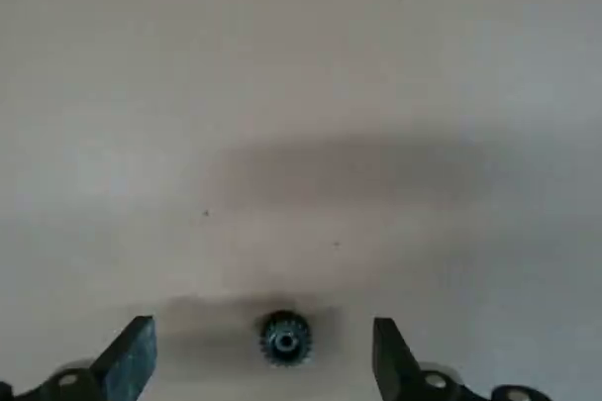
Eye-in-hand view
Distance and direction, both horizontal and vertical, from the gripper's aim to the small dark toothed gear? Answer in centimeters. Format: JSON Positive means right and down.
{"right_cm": 0.8, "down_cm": 0.6}

